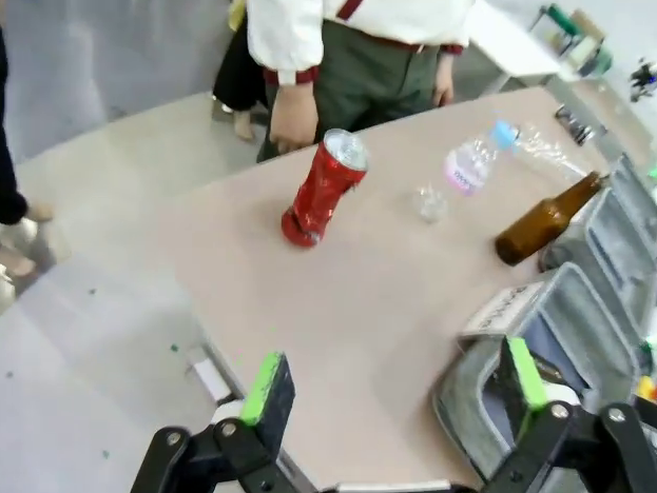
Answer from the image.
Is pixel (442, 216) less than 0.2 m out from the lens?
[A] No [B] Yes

A

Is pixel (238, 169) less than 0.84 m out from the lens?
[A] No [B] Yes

A

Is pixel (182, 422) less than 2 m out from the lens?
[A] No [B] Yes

B

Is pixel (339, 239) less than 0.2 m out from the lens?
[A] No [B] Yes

A

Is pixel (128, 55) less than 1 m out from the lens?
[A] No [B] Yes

A

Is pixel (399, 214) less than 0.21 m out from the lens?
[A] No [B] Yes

A

